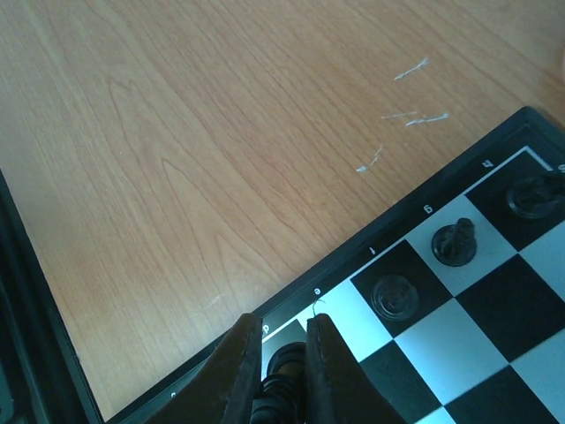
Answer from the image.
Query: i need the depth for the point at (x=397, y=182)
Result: 17.7 centimetres.
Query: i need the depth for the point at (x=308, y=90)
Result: 20.1 centimetres.
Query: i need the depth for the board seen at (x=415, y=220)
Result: 15.6 centimetres.
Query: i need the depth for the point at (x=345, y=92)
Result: 19.4 centimetres.
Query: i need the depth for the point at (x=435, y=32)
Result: 18.3 centimetres.
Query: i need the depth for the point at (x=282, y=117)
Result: 20.3 centimetres.
